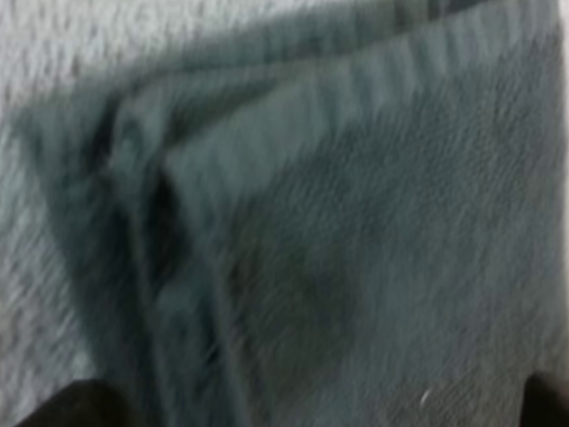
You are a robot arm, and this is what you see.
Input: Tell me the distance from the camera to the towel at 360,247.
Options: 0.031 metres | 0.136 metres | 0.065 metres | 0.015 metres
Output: 0.136 metres
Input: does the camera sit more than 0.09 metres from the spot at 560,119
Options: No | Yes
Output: Yes
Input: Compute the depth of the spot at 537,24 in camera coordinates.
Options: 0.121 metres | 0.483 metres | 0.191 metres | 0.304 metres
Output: 0.191 metres
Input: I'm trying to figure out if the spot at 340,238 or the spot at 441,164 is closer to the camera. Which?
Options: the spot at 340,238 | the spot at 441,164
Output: the spot at 340,238
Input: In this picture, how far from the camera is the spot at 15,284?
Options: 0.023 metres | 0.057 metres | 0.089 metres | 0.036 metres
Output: 0.089 metres
